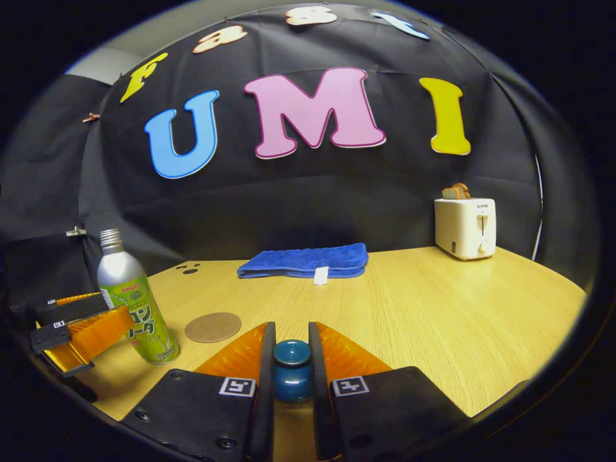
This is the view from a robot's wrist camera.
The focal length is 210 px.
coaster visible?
Yep.
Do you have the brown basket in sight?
Nope.
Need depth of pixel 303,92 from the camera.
18.7 in.
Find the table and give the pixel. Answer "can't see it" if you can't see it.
443,321
